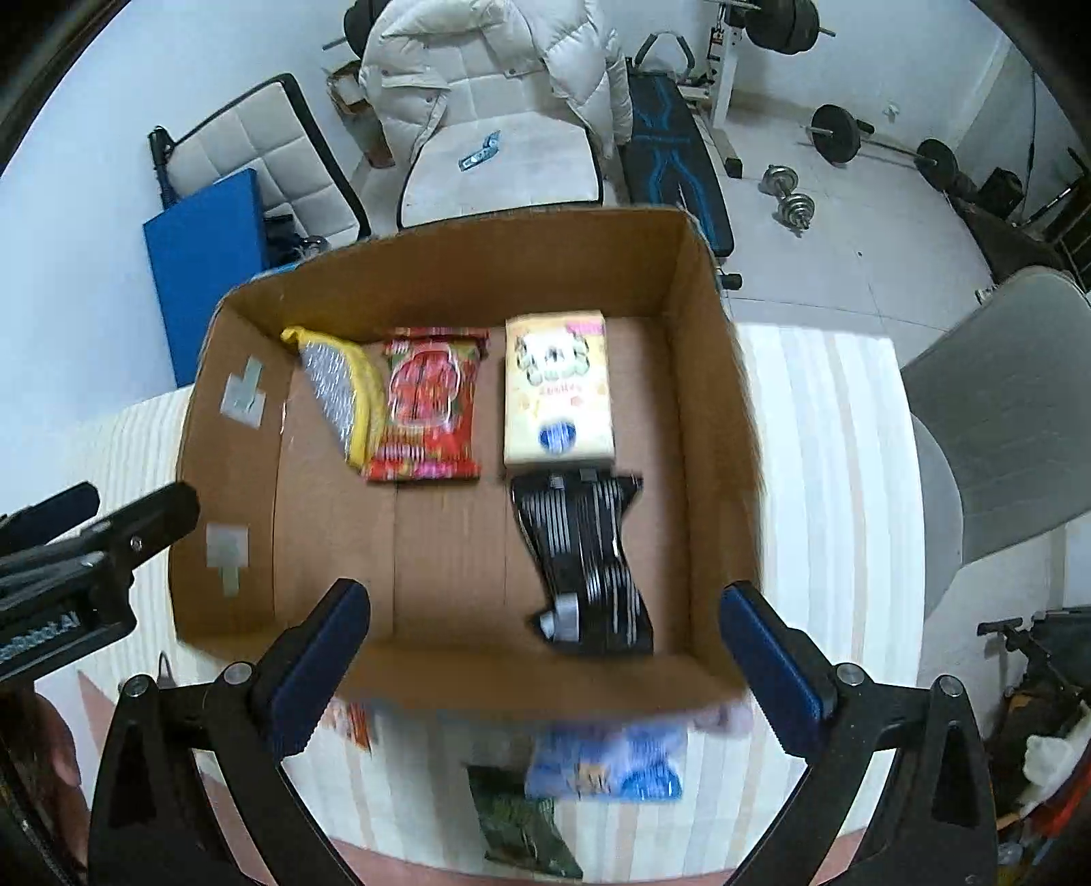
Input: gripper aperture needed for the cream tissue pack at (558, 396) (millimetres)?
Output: 59 millimetres.
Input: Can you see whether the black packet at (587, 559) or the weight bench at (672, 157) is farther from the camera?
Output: The weight bench.
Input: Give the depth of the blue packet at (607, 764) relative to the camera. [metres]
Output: 0.191 metres.
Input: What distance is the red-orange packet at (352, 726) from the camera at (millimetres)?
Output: 252 millimetres.
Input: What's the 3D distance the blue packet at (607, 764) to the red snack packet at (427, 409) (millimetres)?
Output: 239 millimetres.
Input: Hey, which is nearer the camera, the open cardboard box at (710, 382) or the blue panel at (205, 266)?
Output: The open cardboard box.
